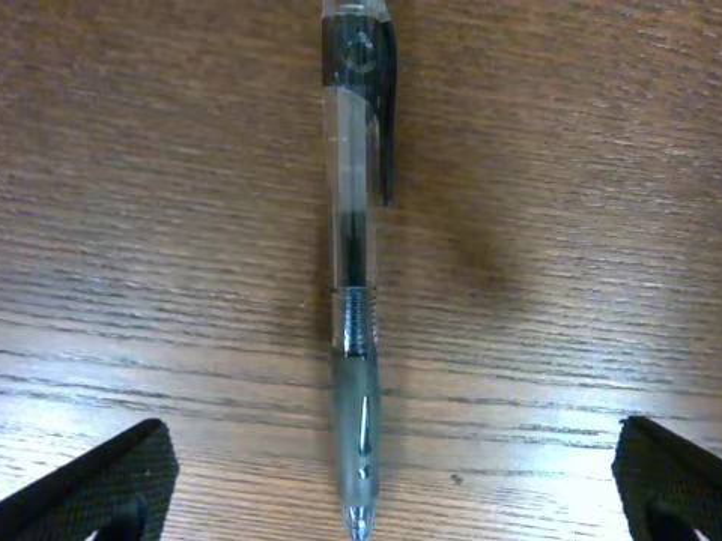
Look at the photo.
Q1. Tell me by how much the spot at pixel (319, 453) is farther from the camera than the spot at pixel (706, 90).
A. 58 millimeters
B. 29 millimeters
C. 15 millimeters
D. 8 millimeters
A1. B.

Q2. From the camera, how far is the spot at pixel (116, 149)?
A. 114 millimeters
B. 238 millimeters
A2. A.

Q3. Quick one: depth of the spot at pixel (217, 81)?
A. 70 millimeters
B. 45 millimeters
C. 109 millimeters
D. 171 millimeters
A3. C.

Q4. What is the Euclidean distance between the spot at pixel (116, 149) and the spot at pixel (706, 90)?
A. 133 millimeters
B. 197 millimeters
A4. A.

Q5. In this photo, does the spot at pixel (458, 208) lie less than 48 millimeters from the point the shot was taken from?
A. Yes
B. No
A5. B.

